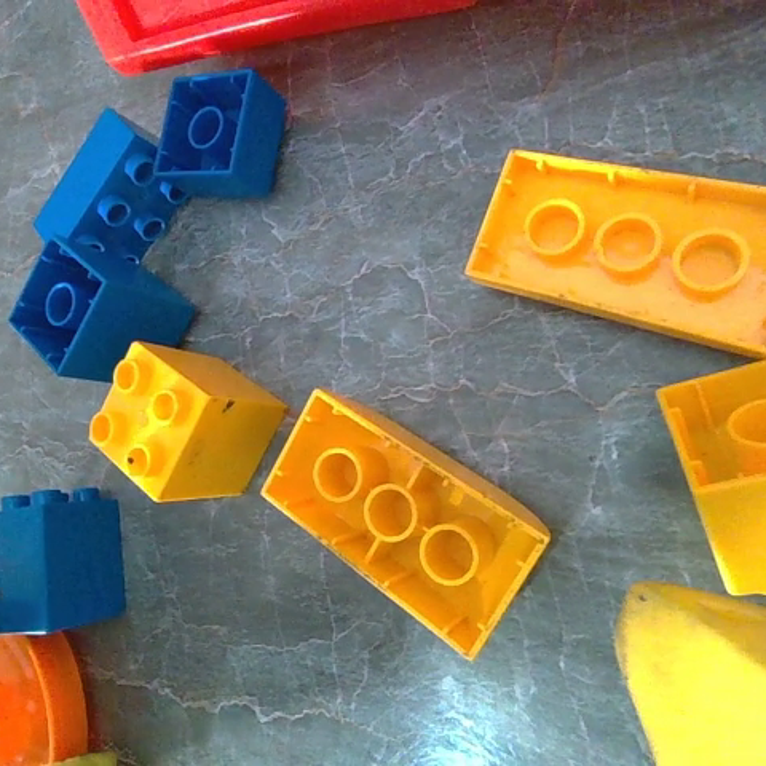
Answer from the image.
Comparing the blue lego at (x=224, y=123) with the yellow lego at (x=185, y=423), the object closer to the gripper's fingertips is the yellow lego.
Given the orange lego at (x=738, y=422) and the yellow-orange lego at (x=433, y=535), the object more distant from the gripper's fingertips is the orange lego.
